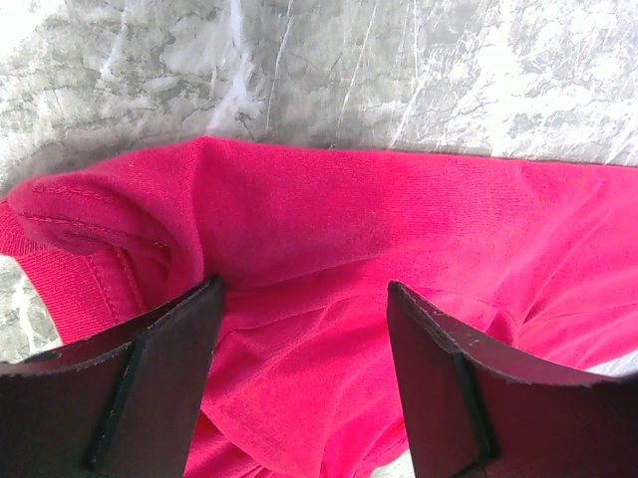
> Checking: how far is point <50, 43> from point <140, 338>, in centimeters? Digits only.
8
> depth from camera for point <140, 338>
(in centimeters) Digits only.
9
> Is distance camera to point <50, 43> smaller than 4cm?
no
